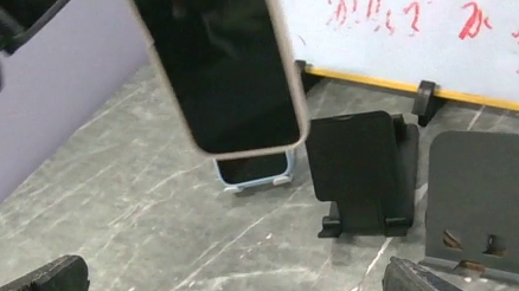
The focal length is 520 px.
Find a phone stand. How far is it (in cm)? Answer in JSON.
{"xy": [361, 146], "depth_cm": 37.7}
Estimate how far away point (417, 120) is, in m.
0.482
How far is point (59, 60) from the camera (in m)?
0.714
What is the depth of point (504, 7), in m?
0.404
